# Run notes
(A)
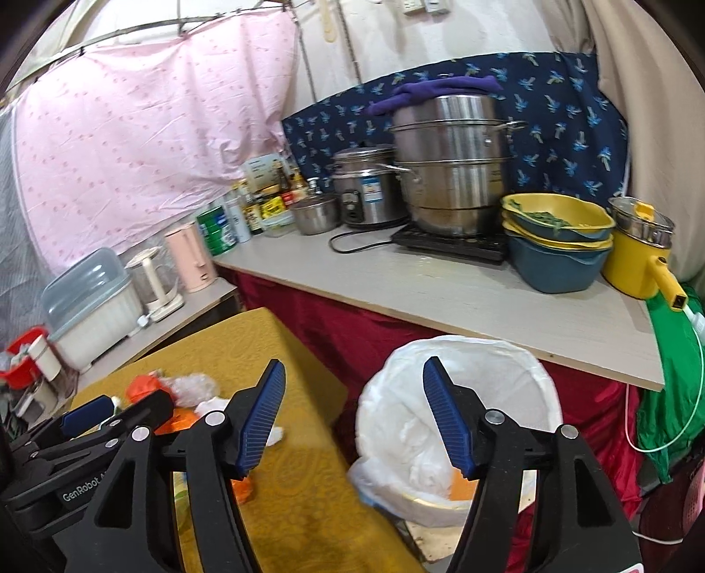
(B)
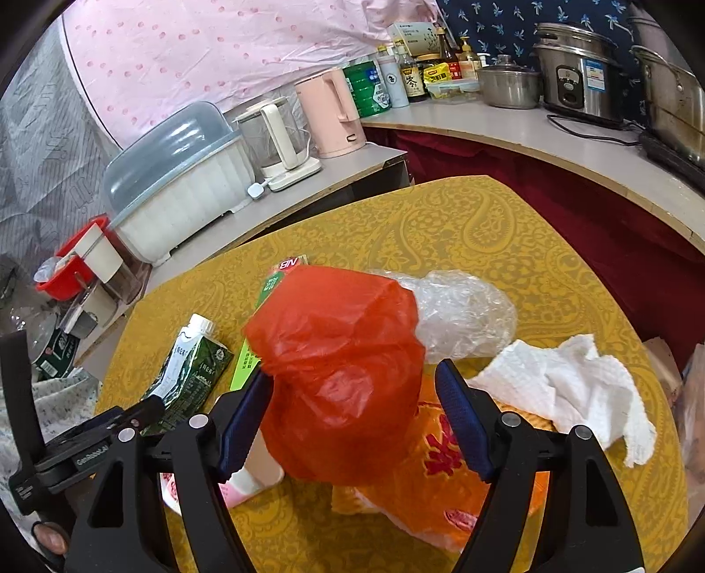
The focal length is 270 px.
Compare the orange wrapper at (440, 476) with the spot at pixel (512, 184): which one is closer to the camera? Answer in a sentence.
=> The orange wrapper at (440, 476) and the spot at pixel (512, 184) differ in depth, and the closer of them is the orange wrapper at (440, 476).
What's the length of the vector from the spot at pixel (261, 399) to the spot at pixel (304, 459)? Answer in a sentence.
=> The vector from the spot at pixel (261, 399) to the spot at pixel (304, 459) has a length of 1.2 inches.
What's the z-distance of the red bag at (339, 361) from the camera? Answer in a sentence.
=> The estimated depth of the red bag at (339, 361) from the camera is 3.4 inches.
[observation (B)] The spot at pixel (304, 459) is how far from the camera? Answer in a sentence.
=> Measured from the camera, the spot at pixel (304, 459) is 3.7 inches away.
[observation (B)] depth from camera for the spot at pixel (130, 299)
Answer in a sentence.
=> The spot at pixel (130, 299) is at a depth of 19.6 inches.
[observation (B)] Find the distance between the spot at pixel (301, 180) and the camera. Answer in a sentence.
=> The spot at pixel (301, 180) is at a depth of 24.0 inches.
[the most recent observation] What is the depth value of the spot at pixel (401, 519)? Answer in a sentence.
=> The range from the camera to the spot at pixel (401, 519) is 3.7 inches.
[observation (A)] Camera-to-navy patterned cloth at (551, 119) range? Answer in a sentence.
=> The navy patterned cloth at (551, 119) lies at roughly 19.9 inches from the camera.
